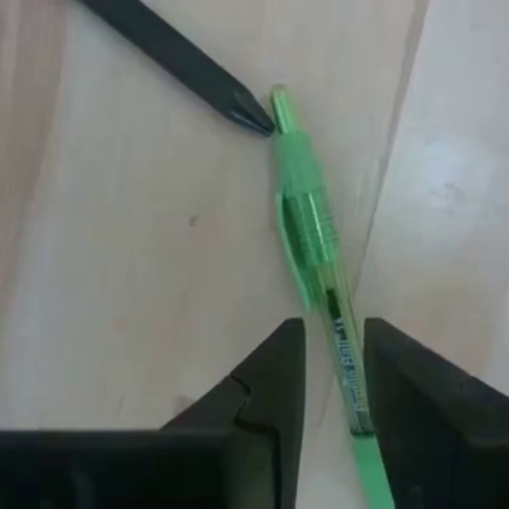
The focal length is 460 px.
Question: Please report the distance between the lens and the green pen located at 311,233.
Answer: 12.7 cm

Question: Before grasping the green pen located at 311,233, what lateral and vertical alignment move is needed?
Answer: 0.5 cm to the left and 1.7 cm up

